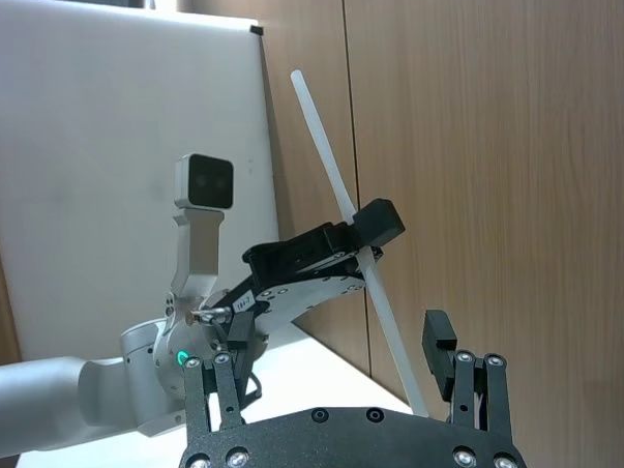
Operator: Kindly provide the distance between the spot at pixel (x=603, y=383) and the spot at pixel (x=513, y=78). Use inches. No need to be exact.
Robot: 11 inches
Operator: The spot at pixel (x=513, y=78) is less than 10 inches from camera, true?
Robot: nope
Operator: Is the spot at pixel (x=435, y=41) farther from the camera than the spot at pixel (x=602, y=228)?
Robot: yep
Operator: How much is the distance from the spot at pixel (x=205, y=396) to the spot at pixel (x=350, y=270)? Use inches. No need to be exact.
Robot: 5 inches
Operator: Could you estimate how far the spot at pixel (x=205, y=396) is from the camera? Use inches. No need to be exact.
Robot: 5 inches
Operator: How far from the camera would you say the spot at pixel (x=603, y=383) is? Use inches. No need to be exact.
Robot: 13 inches
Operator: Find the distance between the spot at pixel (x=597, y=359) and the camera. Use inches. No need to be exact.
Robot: 13 inches
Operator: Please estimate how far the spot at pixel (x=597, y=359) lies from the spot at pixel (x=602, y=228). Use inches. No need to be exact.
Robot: 4 inches
